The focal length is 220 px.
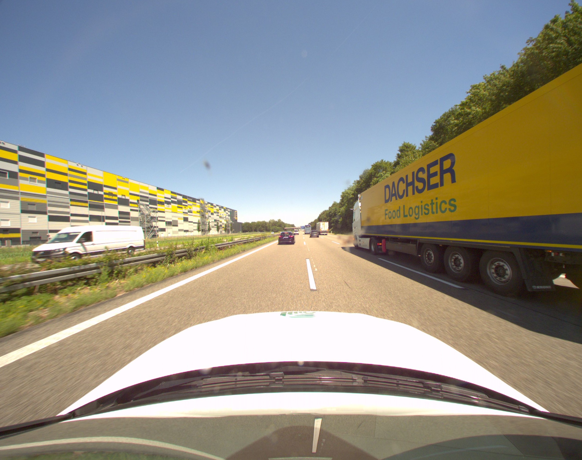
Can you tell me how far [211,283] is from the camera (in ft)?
20.8

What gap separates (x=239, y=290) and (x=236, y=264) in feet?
14.9

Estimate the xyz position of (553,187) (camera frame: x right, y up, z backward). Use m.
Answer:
(4.42, 0.69, -3.73)

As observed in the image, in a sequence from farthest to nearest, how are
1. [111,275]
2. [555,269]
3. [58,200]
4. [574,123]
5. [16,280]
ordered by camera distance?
[58,200], [111,275], [16,280], [555,269], [574,123]

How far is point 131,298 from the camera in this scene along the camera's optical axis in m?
5.00

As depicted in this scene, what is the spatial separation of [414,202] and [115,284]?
10153 mm

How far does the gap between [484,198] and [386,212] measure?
5.72 meters

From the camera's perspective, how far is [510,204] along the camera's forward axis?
446 centimetres

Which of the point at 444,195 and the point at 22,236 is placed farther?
the point at 22,236

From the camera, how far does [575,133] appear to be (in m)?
3.41

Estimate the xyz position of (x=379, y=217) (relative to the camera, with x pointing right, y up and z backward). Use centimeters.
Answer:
(456, 57, -1178)

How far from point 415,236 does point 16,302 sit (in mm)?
11010

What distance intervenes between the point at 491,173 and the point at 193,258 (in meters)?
11.1

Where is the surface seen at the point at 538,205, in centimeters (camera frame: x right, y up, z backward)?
(443, 42, -397)

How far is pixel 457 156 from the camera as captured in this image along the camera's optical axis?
5958 millimetres

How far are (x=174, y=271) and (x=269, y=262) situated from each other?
4.06 metres

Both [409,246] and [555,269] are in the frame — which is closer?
[555,269]

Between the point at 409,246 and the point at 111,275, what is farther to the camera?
the point at 409,246

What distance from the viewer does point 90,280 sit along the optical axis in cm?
653

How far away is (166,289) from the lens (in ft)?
19.0

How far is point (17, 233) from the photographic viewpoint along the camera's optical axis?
60.2 m

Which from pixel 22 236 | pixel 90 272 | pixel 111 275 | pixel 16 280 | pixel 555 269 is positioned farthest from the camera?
pixel 22 236

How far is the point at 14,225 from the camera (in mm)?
59603
